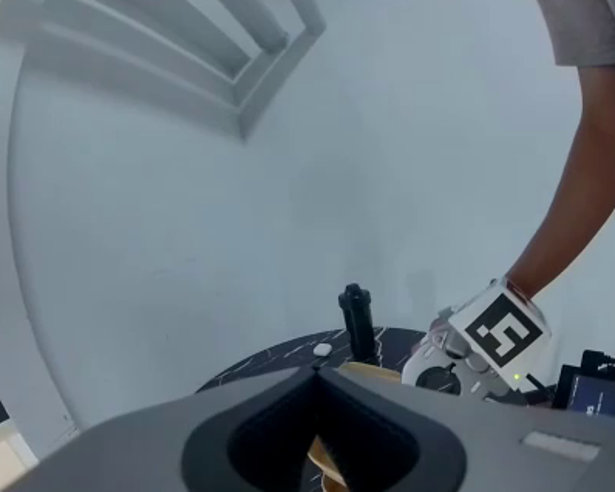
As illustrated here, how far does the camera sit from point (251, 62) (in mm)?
1019

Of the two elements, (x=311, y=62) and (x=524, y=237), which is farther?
(x=311, y=62)

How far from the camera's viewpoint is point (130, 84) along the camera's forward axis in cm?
53.7

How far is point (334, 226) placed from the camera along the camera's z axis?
1009 mm

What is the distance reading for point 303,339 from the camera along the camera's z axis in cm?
80.9

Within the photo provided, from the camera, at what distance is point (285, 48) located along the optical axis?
948 millimetres

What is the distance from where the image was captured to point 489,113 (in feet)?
2.34

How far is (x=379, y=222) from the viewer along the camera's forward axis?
939 mm

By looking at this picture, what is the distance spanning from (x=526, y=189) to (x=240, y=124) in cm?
131.0

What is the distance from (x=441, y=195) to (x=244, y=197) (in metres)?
0.83

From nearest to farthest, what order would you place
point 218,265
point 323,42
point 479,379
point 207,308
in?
point 479,379 → point 207,308 → point 218,265 → point 323,42

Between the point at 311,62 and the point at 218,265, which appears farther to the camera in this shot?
the point at 311,62

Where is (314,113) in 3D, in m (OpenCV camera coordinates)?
(0.029, -0.585, 0.957)

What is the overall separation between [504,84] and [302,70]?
872 millimetres

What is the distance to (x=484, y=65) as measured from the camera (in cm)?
67.7

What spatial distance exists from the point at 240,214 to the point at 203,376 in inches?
25.07

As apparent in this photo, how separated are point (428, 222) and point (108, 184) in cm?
105.3

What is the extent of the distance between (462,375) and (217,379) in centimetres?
68.0

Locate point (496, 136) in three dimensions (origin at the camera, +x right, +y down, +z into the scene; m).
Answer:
(0.734, -0.433, 0.718)

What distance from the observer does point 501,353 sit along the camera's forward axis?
0.16 m

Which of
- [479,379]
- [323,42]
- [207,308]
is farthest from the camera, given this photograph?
[323,42]

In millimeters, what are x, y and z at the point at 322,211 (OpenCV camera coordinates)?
(64, -153, 1016)
